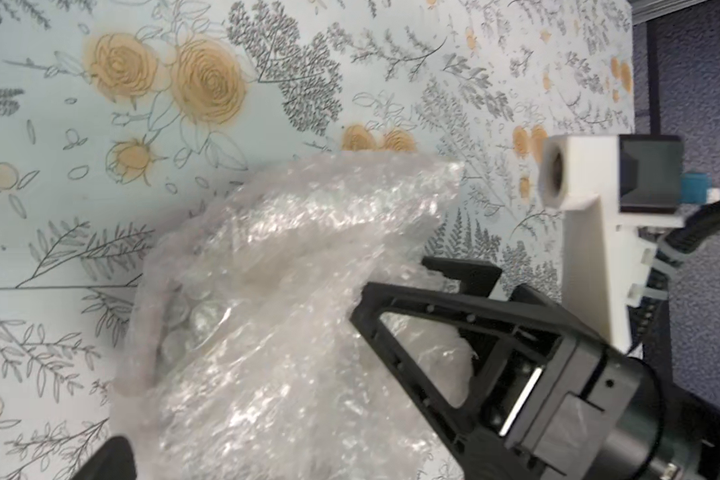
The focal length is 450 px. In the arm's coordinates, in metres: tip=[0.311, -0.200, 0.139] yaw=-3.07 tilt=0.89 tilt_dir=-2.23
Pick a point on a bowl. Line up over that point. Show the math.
Bowl: pixel (183, 327)
Going straight down, the gripper lands at: (184, 400)
Offset right in the picture ≈ -0.001 m
Offset up in the picture ≈ 0.019 m
Picture right, in the arm's axes = (cos(yaw), sin(yaw)) = (cos(-3.07), sin(-3.07)) = (-0.997, -0.072)
Picture up, in the arm's axes = (-sin(yaw), cos(yaw)) = (0.072, -0.997)
Move = offset right × picture right + offset up × picture up = -0.001 × (-0.997, -0.072) + 0.019 × (0.072, -0.997) = (0.002, -0.019) m
Target = tip + move = (0.311, -0.200) + (0.002, -0.019) = (0.313, -0.219) m
Distance to move = √(0.002² + (-0.019)²) = 0.019 m
Lined up before the move (within 0.02 m)? 0.019 < 0.02, so yes
